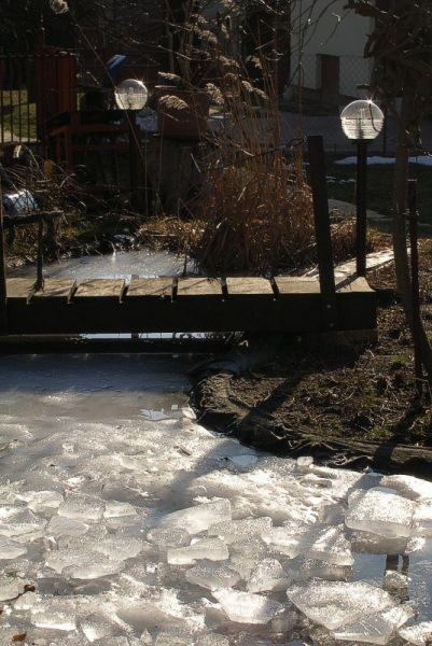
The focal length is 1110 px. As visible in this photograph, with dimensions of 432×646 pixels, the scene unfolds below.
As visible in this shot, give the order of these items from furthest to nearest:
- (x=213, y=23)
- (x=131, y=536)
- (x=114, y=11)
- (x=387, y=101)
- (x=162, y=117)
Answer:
(x=114, y=11) > (x=162, y=117) > (x=213, y=23) > (x=387, y=101) > (x=131, y=536)

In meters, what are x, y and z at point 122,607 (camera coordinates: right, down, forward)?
(-0.27, 0.81, 3.15)

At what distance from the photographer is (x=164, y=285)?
5.80 meters

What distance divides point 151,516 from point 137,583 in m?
0.49

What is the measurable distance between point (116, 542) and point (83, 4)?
65.3ft

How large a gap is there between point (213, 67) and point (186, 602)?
6.92 meters

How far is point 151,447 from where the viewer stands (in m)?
4.43

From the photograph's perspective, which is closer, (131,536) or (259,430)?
(131,536)

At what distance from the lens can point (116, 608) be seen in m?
3.14

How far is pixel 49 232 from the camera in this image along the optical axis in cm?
802

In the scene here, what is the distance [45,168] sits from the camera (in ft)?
30.6

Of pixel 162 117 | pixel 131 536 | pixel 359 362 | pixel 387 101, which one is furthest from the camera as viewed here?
pixel 162 117

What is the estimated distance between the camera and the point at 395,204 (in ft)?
15.3

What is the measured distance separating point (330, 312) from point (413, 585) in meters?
2.42

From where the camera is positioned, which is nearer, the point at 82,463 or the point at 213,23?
the point at 82,463

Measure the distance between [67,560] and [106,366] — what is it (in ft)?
7.35

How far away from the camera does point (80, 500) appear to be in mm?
3873

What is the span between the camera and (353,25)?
23250mm

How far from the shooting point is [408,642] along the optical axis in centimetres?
294

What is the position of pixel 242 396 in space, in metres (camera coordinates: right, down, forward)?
(0.12, 0.33, 4.96)

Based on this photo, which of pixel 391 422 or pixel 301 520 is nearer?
pixel 301 520

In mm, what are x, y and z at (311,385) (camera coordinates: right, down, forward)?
(438, 288, 5078)

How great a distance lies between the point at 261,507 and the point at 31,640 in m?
1.12
